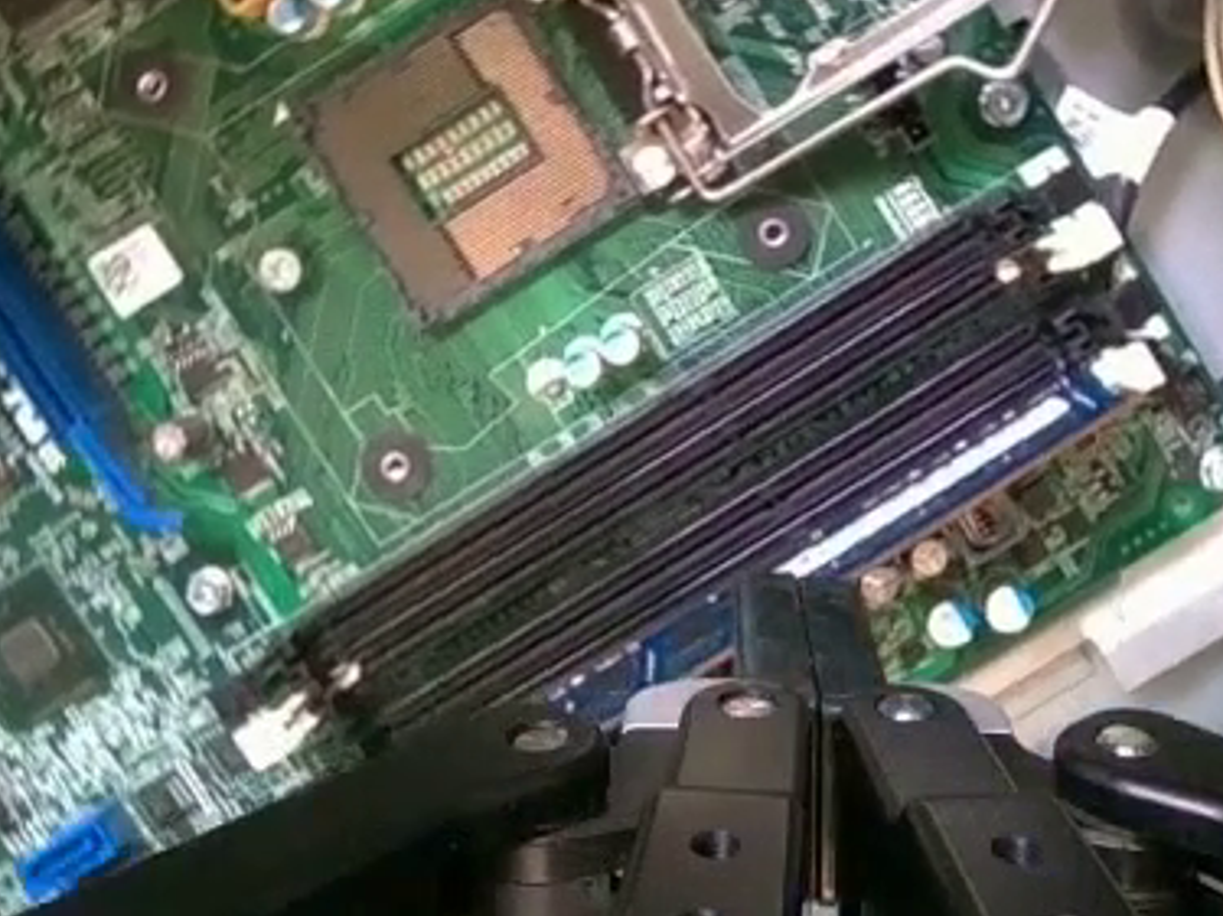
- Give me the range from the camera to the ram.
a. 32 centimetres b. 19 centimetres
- b. 19 centimetres
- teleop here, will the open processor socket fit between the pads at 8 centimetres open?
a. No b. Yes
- b. Yes
